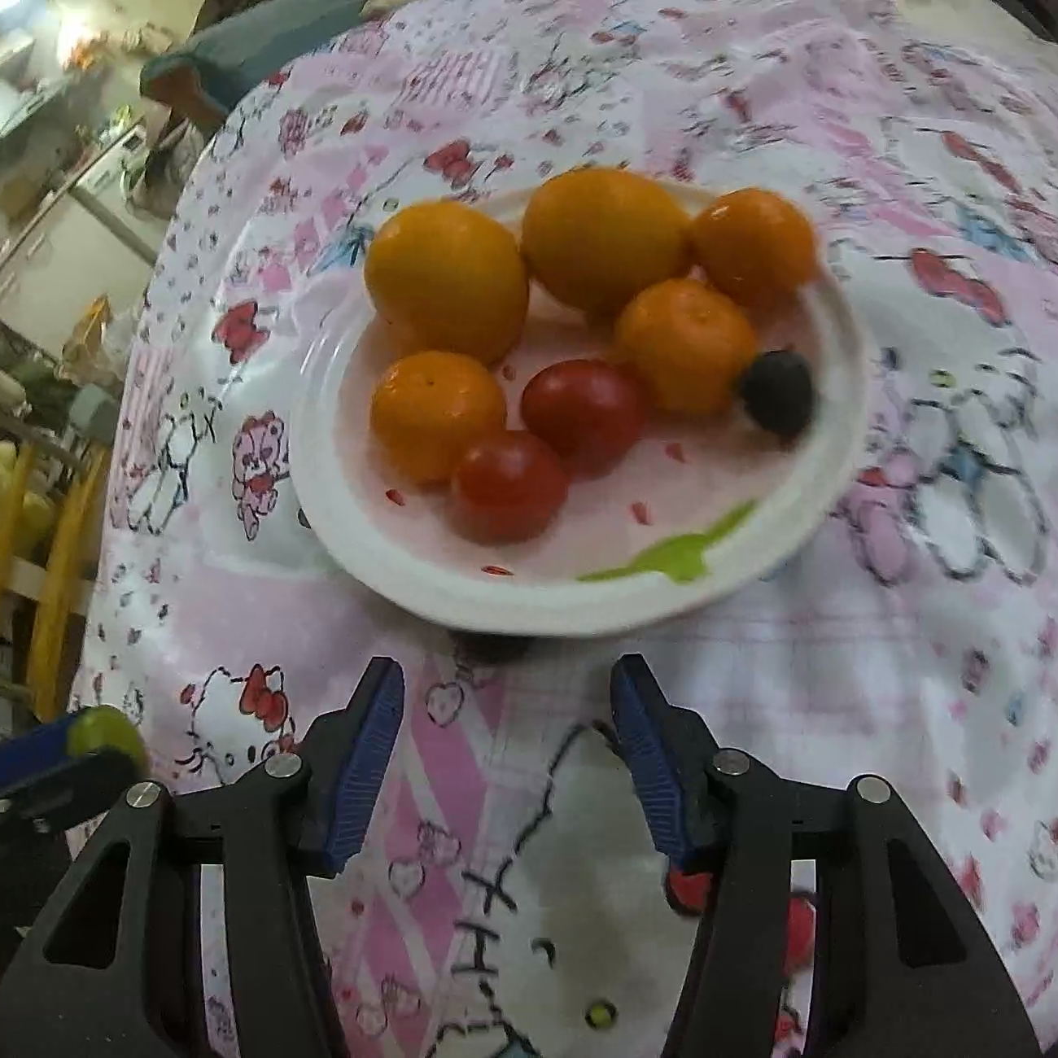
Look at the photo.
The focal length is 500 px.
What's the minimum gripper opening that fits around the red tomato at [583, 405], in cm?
I'd estimate 3.4 cm.

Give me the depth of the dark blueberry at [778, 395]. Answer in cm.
Approximately 11.7 cm.

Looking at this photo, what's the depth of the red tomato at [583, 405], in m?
Around 0.135 m.

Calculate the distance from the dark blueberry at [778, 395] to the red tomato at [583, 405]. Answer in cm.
Around 5.5 cm, point to point.

